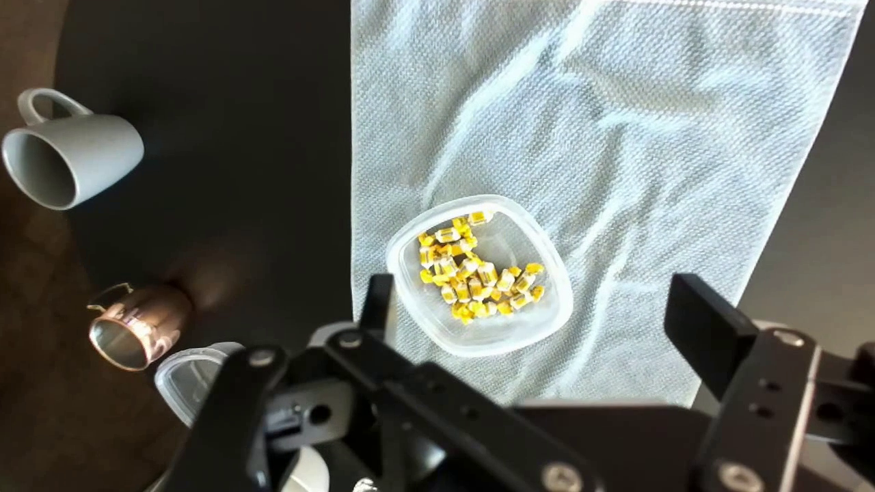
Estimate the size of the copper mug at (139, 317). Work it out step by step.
Real span: about 11.1 cm
Opposite edges: (138, 371), (141, 287)
Span in the image = sqrt((141 - 138)^2 + (371 - 287)^2) = 84 px
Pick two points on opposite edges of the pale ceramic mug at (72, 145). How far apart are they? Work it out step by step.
Real span: about 12.0 cm
Opposite edges: (46, 207), (88, 109)
Span in the image = sqrt((88 - 46)^2 + (207 - 109)^2) = 107 px
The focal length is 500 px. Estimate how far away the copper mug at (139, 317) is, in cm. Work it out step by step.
Depth = focal length * real span / span in the image = 500 * 11.1 / 84 = 66.1 cm
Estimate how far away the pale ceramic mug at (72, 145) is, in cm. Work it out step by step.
Depth = focal length * real span / span in the image = 500 * 12.0 / 107 = 56.1 cm
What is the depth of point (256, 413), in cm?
9.1
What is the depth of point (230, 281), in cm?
66.9
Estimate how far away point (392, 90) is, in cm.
49.2
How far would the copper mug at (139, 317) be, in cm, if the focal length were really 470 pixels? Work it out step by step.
Depth = focal length * real span / span in the image = 470 * 11.1 / 84 = 62.1 cm
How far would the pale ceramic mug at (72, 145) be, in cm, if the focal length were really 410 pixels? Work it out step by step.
Depth = focal length * real span / span in the image = 410 * 12.0 / 107 = 46.0 cm
